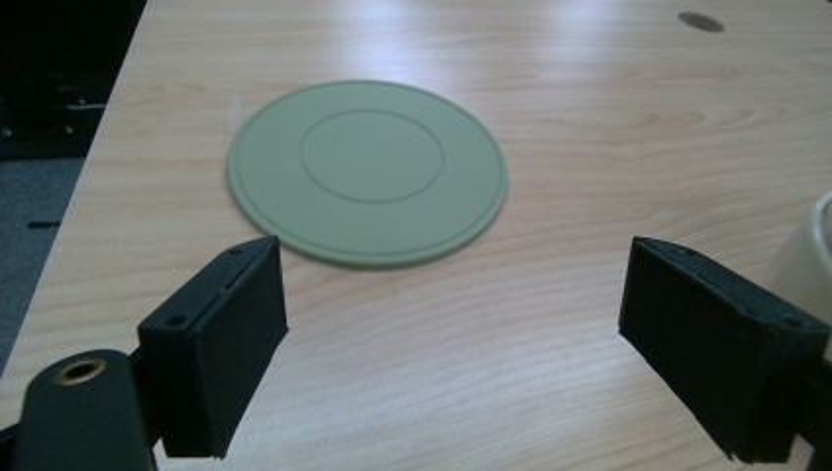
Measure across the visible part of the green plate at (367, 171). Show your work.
Real size ~ 15.4 cm
Edge pixels: (228, 173), (505, 173)
Size in pixels = 505 - 228 = 277 px
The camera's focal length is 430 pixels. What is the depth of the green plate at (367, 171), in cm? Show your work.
Distance = focal length * real size / size in pixels = 430 * 15.4 / 277 = 23.9 cm
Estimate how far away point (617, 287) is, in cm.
21.1
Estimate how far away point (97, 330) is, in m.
0.17
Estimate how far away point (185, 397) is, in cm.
6.5
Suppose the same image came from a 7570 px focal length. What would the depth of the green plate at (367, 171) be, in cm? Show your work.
Distance = focal length * real size / size in pixels = 7570 * 15.4 / 277 = 420.9 cm
